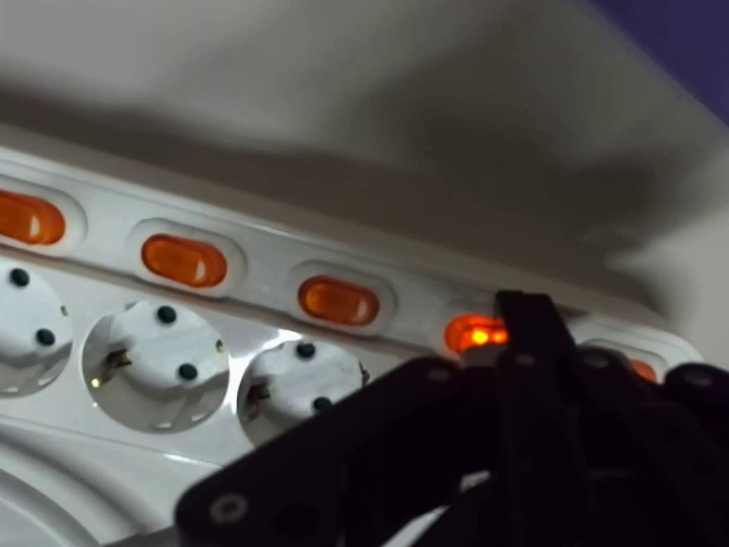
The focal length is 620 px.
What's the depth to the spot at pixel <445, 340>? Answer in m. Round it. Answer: About 0.17 metres
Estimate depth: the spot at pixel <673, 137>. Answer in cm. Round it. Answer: About 19 centimetres
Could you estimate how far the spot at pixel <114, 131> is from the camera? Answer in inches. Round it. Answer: About 8 inches
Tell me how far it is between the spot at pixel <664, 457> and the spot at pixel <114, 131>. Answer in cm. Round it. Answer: About 17 centimetres
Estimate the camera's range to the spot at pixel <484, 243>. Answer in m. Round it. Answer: About 0.20 metres
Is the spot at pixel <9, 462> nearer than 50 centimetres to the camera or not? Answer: Yes
